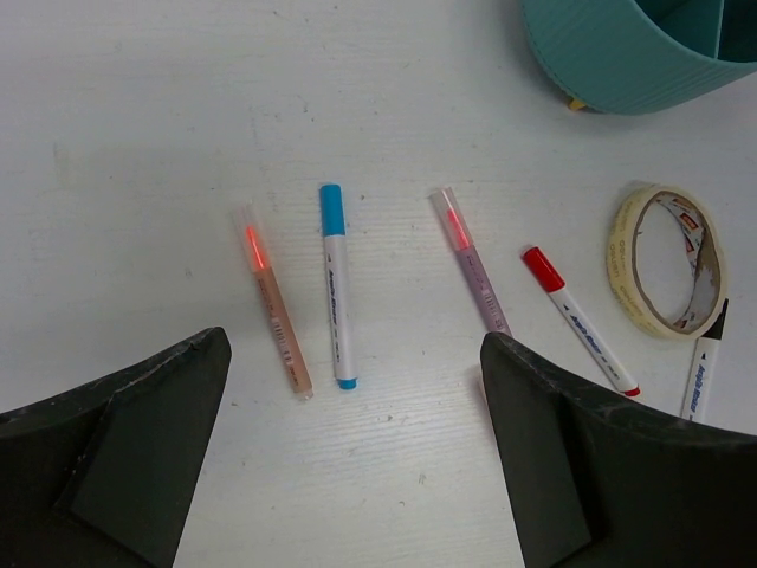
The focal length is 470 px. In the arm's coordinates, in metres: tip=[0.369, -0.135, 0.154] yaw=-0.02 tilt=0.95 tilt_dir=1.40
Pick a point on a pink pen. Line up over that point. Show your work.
Pink pen: pixel (442, 198)
Where the gripper would land: (317, 326)
Error right in the image ≈ 0.076 m
Error up in the image ≈ 0.081 m
Image right, in the arm's axes = (cos(yaw), sin(yaw)) = (cos(-0.02), sin(-0.02)) = (1.000, -0.020)
Image up, in the arm's axes = (-sin(yaw), cos(yaw)) = (0.020, 1.000)
Move = error right * image right + error up * image up = 0.076 * (1.000, -0.020) + 0.081 * (0.020, 1.000) = (0.078, 0.079) m
Goal = tip + move = (0.369, -0.135) + (0.078, 0.079) = (0.447, -0.056) m
Distance to move = sqrt(0.078^2 + 0.079^2) = 0.111 m
Already lined up (within 0.02 m)? 0.111 >= 0.02, so no
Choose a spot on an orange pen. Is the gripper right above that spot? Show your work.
Orange pen: pixel (248, 230)
Where the gripper would land: (317, 326)
Error right in the image ≈ -0.041 m
Error up in the image ≈ 0.057 m
Image right, in the arm's axes = (cos(yaw), sin(yaw)) = (cos(-0.02), sin(-0.02)) = (1.000, -0.020)
Image up, in the arm's axes = (-sin(yaw), cos(yaw)) = (0.020, 1.000)
Move = error right * image right + error up * image up = -0.041 * (1.000, -0.020) + 0.057 * (0.020, 1.000) = (-0.040, 0.058) m
Goal = tip + move = (0.369, -0.135) + (-0.040, 0.058) = (0.329, -0.077) m
Distance to move = sqrt((-0.040)^2 + 0.058^2) = 0.070 m
Lined up (within 0.02 m)? 0.070 >= 0.02, so no
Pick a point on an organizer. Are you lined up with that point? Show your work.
Organizer: pixel (623, 56)
Where the gripper would land: (317, 326)
Error right in the image ≈ 0.149 m
Error up in the image ≈ 0.141 m
Image right, in the arm's axes = (cos(yaw), sin(yaw)) = (cos(-0.02), sin(-0.02)) = (1.000, -0.020)
Image up, in the arm's axes = (-sin(yaw), cos(yaw)) = (0.020, 1.000)
Move = error right * image right + error up * image up = 0.149 * (1.000, -0.020) + 0.141 * (0.020, 1.000) = (0.152, 0.138) m
Goal = tip + move = (0.369, -0.135) + (0.152, 0.138) = (0.521, 0.003) m
Distance to move = sqrt(0.152^2 + 0.138^2) = 0.205 m
Lined up (within 0.02 m)? 0.205 >= 0.02, so no
